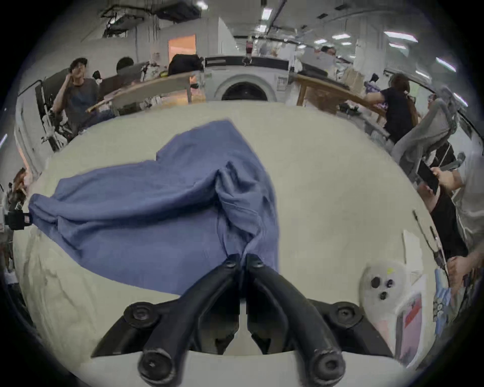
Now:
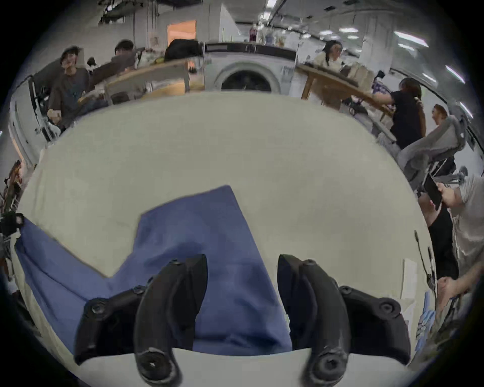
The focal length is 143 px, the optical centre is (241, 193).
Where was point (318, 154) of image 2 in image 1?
[308, 144]
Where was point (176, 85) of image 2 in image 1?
[179, 100]
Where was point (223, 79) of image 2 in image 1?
[223, 92]
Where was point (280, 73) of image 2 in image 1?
[275, 83]
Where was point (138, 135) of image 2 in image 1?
[150, 136]
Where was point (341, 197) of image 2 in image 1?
[330, 174]
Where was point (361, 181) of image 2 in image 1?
[350, 164]
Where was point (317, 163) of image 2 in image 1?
[306, 150]
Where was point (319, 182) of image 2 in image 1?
[308, 163]
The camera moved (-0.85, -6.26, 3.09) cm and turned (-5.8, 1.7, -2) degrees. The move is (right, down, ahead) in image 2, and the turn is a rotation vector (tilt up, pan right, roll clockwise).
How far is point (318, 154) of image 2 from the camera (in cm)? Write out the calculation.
Same point in image 1: (308, 144)
Lens distortion: too large to triangulate
Depth by eye ~ 28.1 cm
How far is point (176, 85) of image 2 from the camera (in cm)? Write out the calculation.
Same point in image 1: (179, 100)
Lens distortion: too large to triangulate
Depth by eye ~ 112.3 cm
